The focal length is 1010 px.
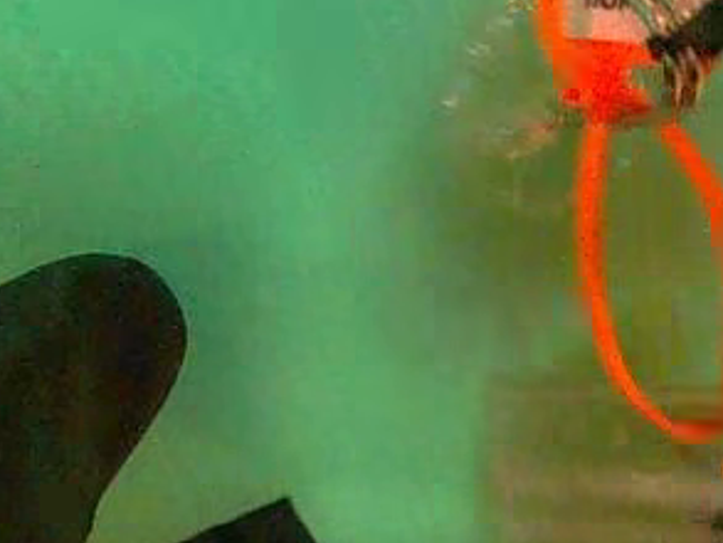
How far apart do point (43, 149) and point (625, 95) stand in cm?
6.4

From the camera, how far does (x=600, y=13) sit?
0.11m

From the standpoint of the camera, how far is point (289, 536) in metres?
0.13

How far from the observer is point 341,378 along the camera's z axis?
12.4 centimetres

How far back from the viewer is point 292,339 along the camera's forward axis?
0.12 metres

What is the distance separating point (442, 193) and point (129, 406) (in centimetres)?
4.5

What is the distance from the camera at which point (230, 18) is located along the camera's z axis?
0.355ft

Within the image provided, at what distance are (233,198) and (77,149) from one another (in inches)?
0.69

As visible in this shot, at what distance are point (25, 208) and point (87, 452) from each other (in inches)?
1.32

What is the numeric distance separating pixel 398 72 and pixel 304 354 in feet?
0.12

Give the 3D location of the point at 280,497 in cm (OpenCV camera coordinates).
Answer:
(-1.0, 2.9, 12.8)

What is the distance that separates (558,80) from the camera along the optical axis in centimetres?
11.3

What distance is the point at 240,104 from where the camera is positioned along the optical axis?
11.1 cm

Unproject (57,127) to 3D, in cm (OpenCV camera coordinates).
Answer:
(-3.2, -1.5, 10.7)

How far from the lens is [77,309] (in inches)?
3.46

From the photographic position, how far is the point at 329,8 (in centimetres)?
11.0

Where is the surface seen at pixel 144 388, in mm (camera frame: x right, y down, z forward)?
(-22, 12, 101)

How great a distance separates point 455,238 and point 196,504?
0.150 ft
